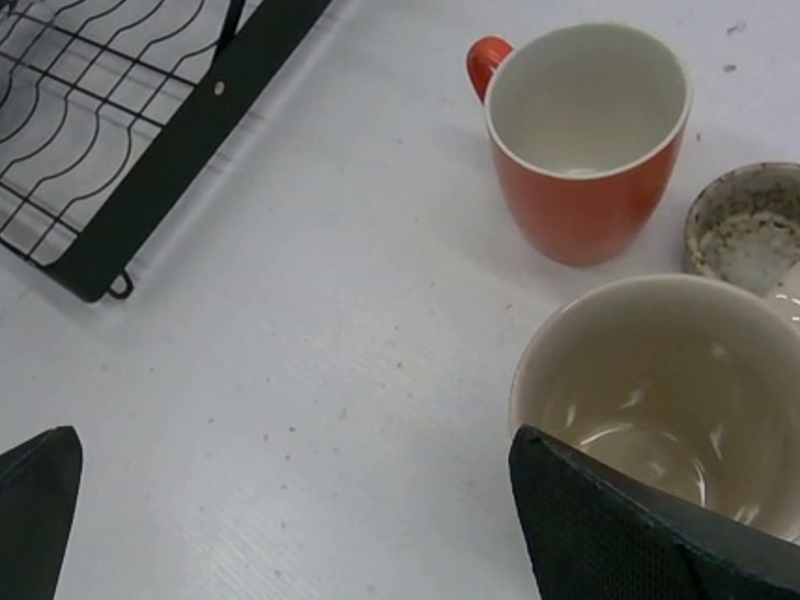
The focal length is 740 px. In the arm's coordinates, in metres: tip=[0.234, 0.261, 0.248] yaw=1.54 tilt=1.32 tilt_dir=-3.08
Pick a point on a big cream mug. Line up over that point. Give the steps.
Big cream mug: pixel (685, 395)
Going straight down, the gripper lands at: (456, 569)
Error right in the image: about 0.101 m
Error up in the image: about 0.051 m
Image right, in the arm's axes = (cos(yaw), sin(yaw)) = (cos(1.54), sin(1.54)) = (0.031, 1.000)
Image up, in the arm's axes = (-sin(yaw), cos(yaw)) = (-1.000, 0.031)
Move = error right * image right + error up * image up = 0.101 * (0.031, 1.000) + 0.051 * (-1.000, 0.031) = (-0.048, 0.103) m
Target = tip + move = (0.234, 0.261) + (-0.048, 0.103) = (0.186, 0.364) m
Distance to move = sqrt((-0.048)^2 + 0.103^2) = 0.114 m
Lined up before moving (within 0.02 m)? 0.114 >= 0.02, so no
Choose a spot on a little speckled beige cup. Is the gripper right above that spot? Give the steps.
Little speckled beige cup: pixel (778, 227)
Going straight down, the gripper lands at: (456, 569)
Error right in the image: about 0.170 m
Error up in the image: about 0.150 m
Image right, in the arm's axes = (cos(yaw), sin(yaw)) = (cos(1.54), sin(1.54)) = (0.031, 1.000)
Image up, in the arm's axes = (-sin(yaw), cos(yaw)) = (-1.000, 0.031)
Move = error right * image right + error up * image up = 0.170 * (0.031, 1.000) + 0.150 * (-1.000, 0.031) = (-0.145, 0.175) m
Target = tip + move = (0.234, 0.261) + (-0.145, 0.175) = (0.089, 0.436) m
Distance to move = sqrt((-0.145)^2 + 0.175^2) = 0.227 m
Lined up (within 0.02 m)? 0.227 >= 0.02, so no
